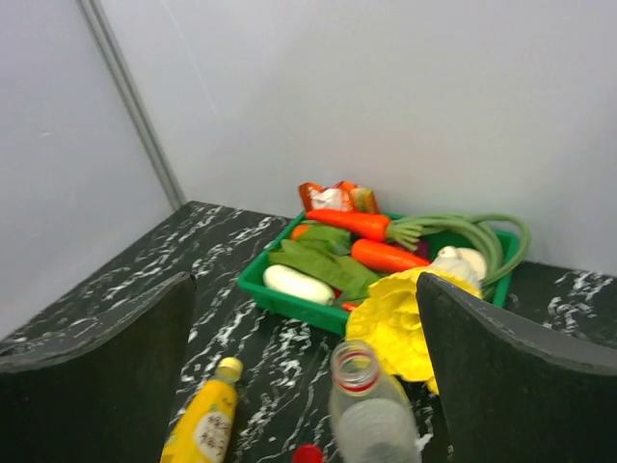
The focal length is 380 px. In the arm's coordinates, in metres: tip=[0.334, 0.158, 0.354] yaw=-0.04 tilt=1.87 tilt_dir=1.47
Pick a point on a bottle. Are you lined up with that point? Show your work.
Bottle: at (371, 417)
Where the gripper would land, going straight down: below the picture
Gap right in the picture ≈ 0.011 m
Gap up in the picture ≈ 0.042 m
Picture right, in the arm's axes = (cos(yaw), sin(yaw)) = (cos(-0.04), sin(-0.04)) = (0.999, -0.040)
Picture up, in the arm's axes = (-sin(yaw), cos(yaw)) = (0.040, 0.999)
Move = gap right × picture right + gap up × picture up = 0.011 × (0.999, -0.040) + 0.042 × (0.040, 0.999) = (0.013, 0.042) m
Target = tip + move = (0.334, 0.158) + (0.013, 0.042) = (0.347, 0.200) m
Length of the move = √(0.013² + 0.042²) = 0.044 m
Lined up (within 0.02 m)? 0.044 ≥ 0.02, so no
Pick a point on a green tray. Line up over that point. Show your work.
Green tray: at (331, 318)
Where the gripper would land, going straight down: below the picture
Gap right in the picture ≈ -0.029 m
Gap up in the picture ≈ 0.265 m
Picture right, in the arm's axes = (cos(yaw), sin(yaw)) = (cos(-0.04), sin(-0.04)) = (0.999, -0.040)
Picture up, in the arm's axes = (-sin(yaw), cos(yaw)) = (0.040, 0.999)
Move = gap right × picture right + gap up × picture up = -0.029 × (0.999, -0.040) + 0.265 × (0.040, 0.999) = (-0.018, 0.266) m
Target = tip + move = (0.334, 0.158) + (-0.018, 0.266) = (0.316, 0.424) m
Length of the move = √((-0.018)² + 0.266²) = 0.267 m
Lined up before moving (within 0.02 m)? 0.267 ≥ 0.02, so no
